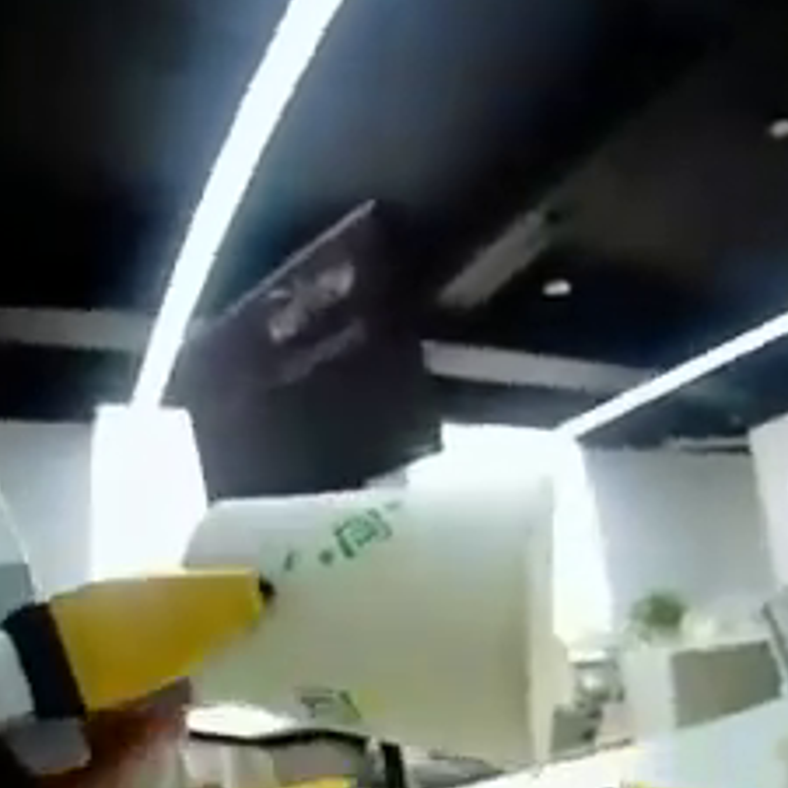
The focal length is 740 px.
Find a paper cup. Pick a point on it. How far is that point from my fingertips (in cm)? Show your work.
Where the fingertips would meet: at (527, 760), depth ~ 12.8 cm
Paper cup: at (408, 628), depth ~ 14.6 cm
Ahead = object depth - fingertip depth = 14.6 - 12.8 = 1.8 cm
Right of the fingertips ~ -2.3 cm
Down from the fingertips ~ -2.1 cm
Total distance = sqrt(ahead**2 + right**2 + down**2) = sqrt(1.8**2 + (-2.3)**2 + (-2.1)**2) = 3.6 cm
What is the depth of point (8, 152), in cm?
249.3
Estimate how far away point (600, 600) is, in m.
5.847
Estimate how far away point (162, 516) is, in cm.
492.5
